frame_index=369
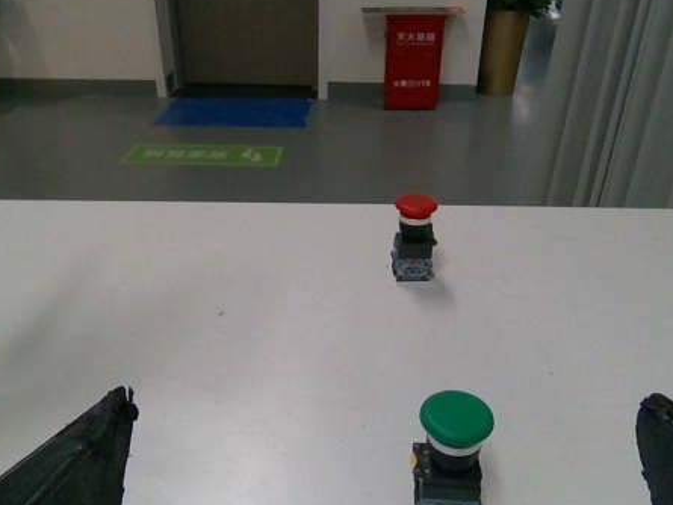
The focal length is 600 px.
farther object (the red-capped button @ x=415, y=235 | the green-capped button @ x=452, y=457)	red-capped button
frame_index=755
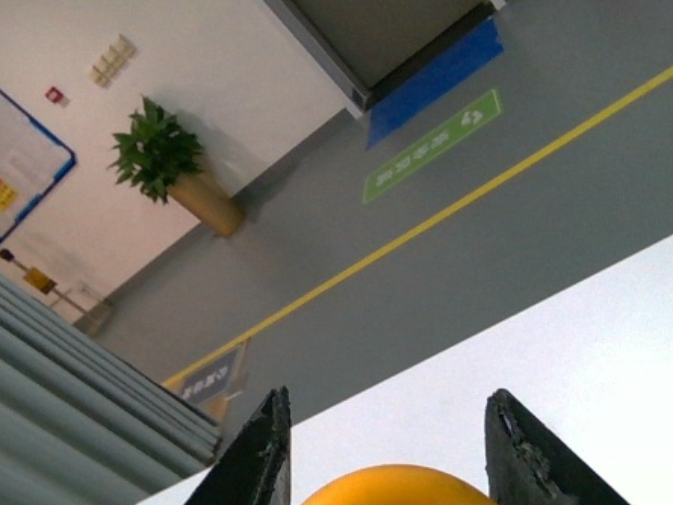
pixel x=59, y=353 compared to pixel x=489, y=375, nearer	pixel x=489, y=375
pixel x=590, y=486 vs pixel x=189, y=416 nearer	pixel x=590, y=486
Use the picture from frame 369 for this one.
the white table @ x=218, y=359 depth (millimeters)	461
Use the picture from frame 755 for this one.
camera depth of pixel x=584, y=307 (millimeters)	479
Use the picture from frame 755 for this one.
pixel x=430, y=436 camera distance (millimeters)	501
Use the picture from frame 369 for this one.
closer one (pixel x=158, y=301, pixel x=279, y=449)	pixel x=279, y=449
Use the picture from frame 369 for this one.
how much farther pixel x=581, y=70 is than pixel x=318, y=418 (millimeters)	1240
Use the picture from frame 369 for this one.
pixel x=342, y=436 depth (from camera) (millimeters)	392
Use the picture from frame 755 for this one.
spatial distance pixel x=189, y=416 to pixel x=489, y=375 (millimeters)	1909
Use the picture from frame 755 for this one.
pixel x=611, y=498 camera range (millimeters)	73
